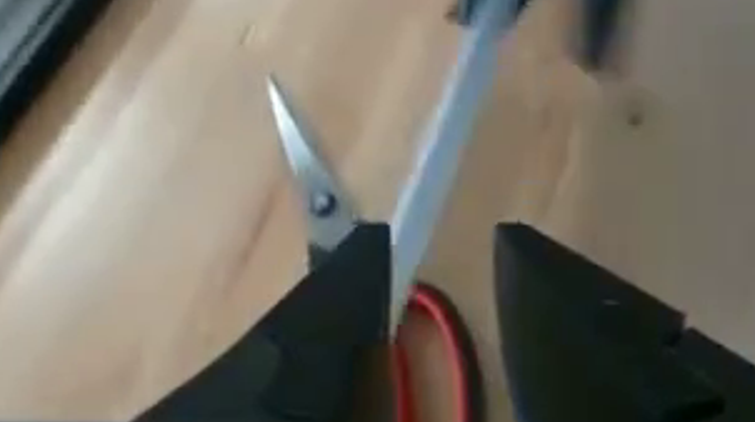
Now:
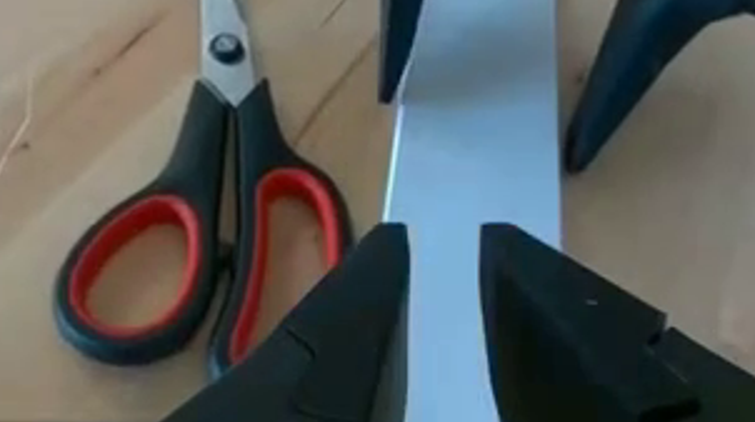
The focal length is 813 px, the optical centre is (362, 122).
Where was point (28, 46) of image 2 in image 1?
[189, 253]
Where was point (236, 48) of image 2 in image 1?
[329, 202]
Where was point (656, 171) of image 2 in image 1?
[724, 189]
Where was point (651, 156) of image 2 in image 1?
[716, 176]
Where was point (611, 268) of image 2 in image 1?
[698, 300]
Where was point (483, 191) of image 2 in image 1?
hidden
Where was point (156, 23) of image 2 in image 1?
[274, 199]
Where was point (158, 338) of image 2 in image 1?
out of view
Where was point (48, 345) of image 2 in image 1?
out of view
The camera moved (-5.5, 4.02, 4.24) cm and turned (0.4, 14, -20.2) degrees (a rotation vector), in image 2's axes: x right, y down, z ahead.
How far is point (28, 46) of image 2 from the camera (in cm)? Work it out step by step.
In image 1: (189, 253)
Lens distortion: small
Corrected for the turn = (189, 253) rotated by (-0.4, -14, 20.2) degrees = (-72, 160)
Disparity in y = 160 - 46 = 114 px
Pixels from centre = 160 - 122 = 38 px
Depth = (focal length * move down - pixels from centre * move ahead) / disparity = (813 * 4.02 - 38 * 4.24) / 114 = (3268.26 - 161.12) / 114 = 3107.14 / 114 = 27.3 cm
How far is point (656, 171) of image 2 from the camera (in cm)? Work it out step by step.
In image 1: (724, 189)
Lens distortion: small
Corrected for the turn = (724, 189) rotated by (-0.4, -14, 20.2) degrees = (467, 269)
Disparity in x = 467 - 656 = -189 px
Pixels from centre = 467 - 362 = 105 px
Depth = (focal length * move right - pixels from centre * move ahead) / disparity = (813 * (-5.5) - 105 * 4.24) / (-189) = (-4471.5 - 445.2) / (-189) = -4916.7 / (-189) = 26.0 cm
